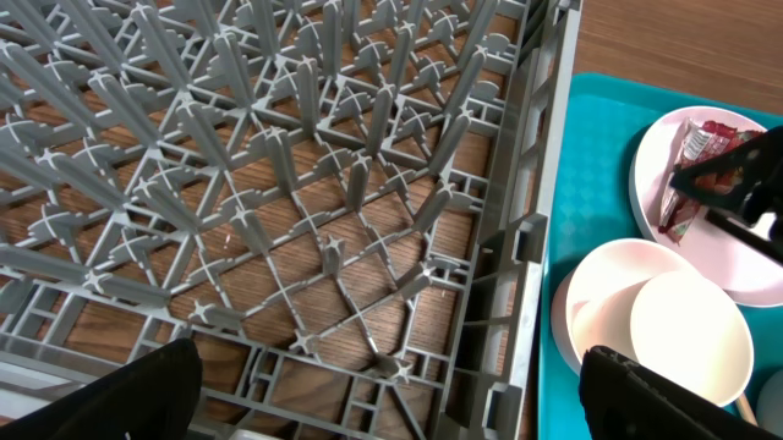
the rack at column 307, row 183 sideways distance from gripper:
2.6 inches left.
the rack at column 307, row 183 ahead of fingertips along the approach axis:
8.7 inches.
